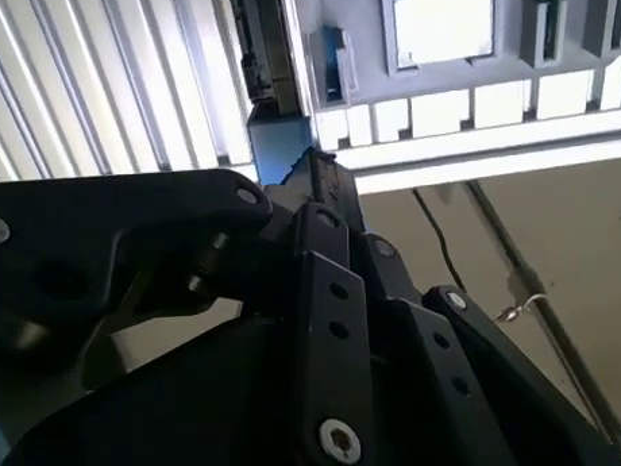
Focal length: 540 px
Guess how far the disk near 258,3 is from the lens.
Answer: 15.0 centimeters
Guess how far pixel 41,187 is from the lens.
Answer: 8.4 centimeters
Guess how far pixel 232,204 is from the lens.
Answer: 10.6 centimeters
